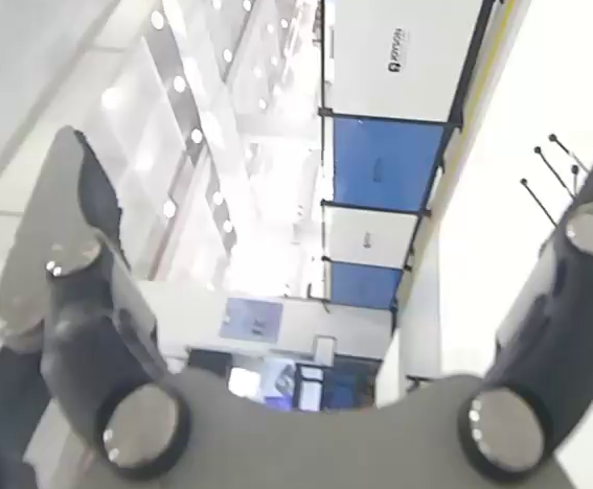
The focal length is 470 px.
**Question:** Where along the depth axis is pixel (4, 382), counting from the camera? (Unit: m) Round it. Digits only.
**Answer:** 0.09

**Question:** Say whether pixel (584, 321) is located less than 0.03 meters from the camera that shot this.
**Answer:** no

